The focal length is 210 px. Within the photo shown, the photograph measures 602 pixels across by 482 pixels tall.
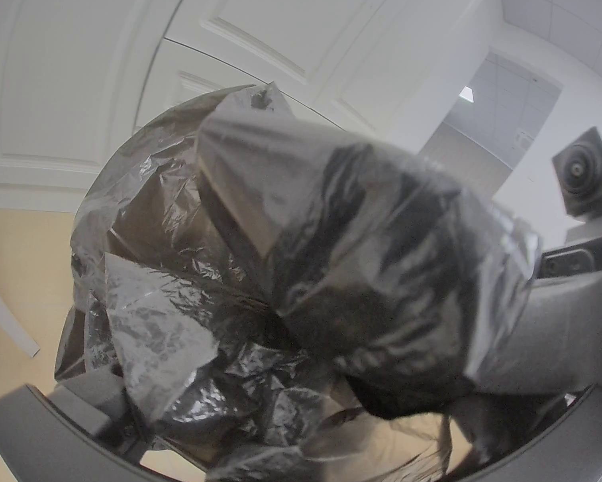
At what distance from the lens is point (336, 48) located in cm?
39.6

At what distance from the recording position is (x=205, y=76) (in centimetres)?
32.3

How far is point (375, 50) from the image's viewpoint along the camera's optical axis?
1.435 ft

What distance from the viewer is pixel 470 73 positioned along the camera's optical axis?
1.419m

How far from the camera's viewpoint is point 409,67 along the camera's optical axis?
52.4cm

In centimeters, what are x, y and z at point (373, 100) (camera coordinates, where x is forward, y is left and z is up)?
(58.5, -24.4, 47.6)

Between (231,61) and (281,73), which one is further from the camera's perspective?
(281,73)

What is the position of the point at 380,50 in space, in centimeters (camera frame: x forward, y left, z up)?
(44.0, -23.5, 56.6)

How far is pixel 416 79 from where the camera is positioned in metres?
0.579

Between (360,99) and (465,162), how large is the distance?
20.300 feet

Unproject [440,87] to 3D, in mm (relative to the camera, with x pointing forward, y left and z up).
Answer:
(1426, -1350, 1470)

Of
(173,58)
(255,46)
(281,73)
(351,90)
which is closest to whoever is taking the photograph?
(173,58)

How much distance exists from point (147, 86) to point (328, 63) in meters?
0.434

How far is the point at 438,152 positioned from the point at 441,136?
1.742ft

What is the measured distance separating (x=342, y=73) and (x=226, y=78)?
0.325 m

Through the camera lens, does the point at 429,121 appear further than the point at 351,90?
Yes

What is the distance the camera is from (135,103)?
0.291 m

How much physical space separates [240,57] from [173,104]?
0.172 m

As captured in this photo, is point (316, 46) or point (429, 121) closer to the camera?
point (316, 46)

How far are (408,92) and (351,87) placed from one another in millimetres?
308

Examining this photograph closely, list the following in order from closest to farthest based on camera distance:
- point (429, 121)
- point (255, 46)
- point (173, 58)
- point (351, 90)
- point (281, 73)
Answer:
point (173, 58), point (255, 46), point (281, 73), point (351, 90), point (429, 121)

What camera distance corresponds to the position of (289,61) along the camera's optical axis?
1.252ft

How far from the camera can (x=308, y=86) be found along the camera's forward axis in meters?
0.457
